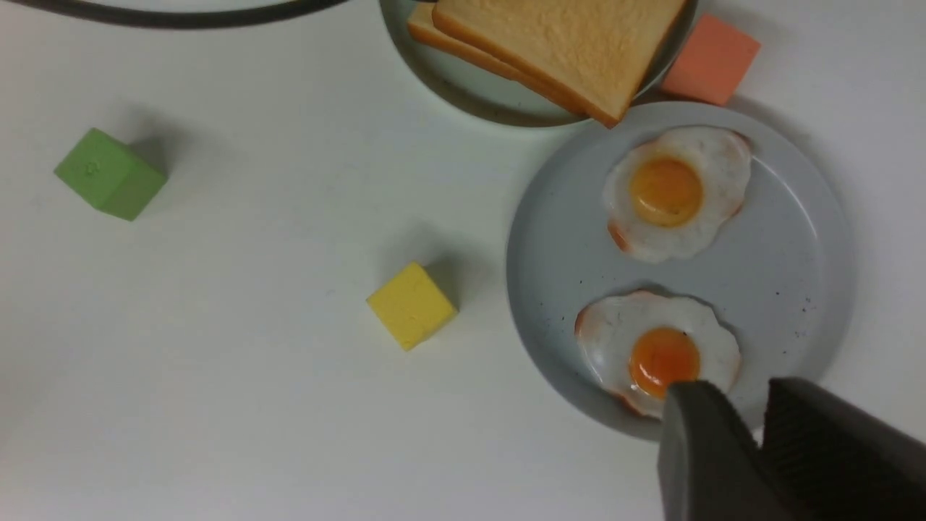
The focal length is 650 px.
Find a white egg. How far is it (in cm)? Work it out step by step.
Position in the image: (676, 181)
Edges: (604, 203), (746, 184)
Apparent size = √((746 - 604)² + (203 - 184)²) = 143 px
True size ≈ 7.9 cm
Depth = focal length · true size / apparent size = 650 · 7.9 / 143 = 35.9 cm
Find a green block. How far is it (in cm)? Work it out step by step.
Position in the image: (104, 172)
Edges: (88, 202), (131, 150)
Apparent size = √((131 - 88)² + (202 - 150)²) = 67 px
True size ≈ 3.6 cm
Depth = focal length · true size / apparent size = 650 · 3.6 / 67 = 34.9 cm
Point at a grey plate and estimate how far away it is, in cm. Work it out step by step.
Position in the image: (772, 273)
Edges: (508, 287), (852, 249)
Apparent size = √((852 - 508)² + (287 - 249)²) = 346 px
True size ≈ 19.0 cm
Depth = focal length · true size / apparent size = 650 · 19.0 / 346 = 35.7 cm
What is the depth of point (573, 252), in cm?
38.0
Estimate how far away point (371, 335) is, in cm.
38.3
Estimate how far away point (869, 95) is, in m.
0.388
